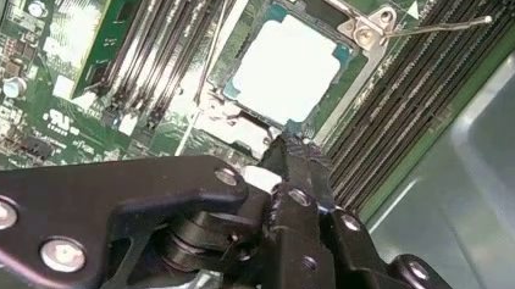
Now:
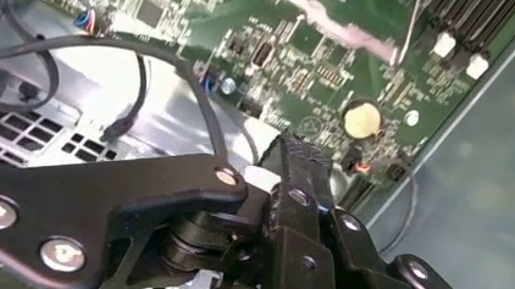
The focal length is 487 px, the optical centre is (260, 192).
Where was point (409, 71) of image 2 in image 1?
hidden
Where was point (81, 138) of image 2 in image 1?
hidden
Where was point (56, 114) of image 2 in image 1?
hidden
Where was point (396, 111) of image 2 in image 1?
hidden
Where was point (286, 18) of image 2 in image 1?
hidden
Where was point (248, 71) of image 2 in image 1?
hidden
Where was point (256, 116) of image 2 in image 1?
hidden
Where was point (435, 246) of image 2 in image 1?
out of view
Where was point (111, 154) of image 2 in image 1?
hidden
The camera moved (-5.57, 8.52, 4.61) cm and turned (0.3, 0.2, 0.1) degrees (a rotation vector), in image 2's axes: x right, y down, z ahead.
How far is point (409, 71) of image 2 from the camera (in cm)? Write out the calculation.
In image 1: hidden, so can't triangulate
Estimated depth ≈ 25.1 cm
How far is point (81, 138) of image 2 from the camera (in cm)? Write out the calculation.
In image 1: hidden, so can't triangulate
Estimated depth ≈ 27.8 cm
